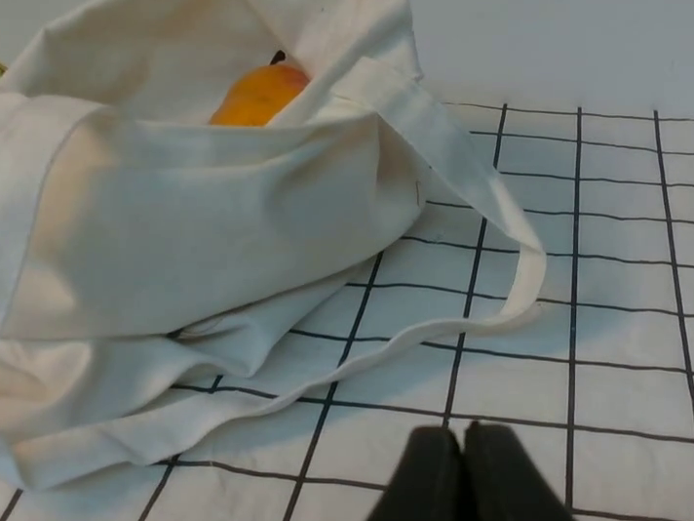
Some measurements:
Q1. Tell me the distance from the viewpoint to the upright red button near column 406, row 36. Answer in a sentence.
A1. I can't find the upright red button in this picture.

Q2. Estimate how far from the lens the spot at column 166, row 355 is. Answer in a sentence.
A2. The spot at column 166, row 355 sits about 13.9 in away.

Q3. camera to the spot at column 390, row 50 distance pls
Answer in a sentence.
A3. The depth is 15.2 in.

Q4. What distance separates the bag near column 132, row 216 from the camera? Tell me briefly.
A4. Somewhere near 12.6 in.

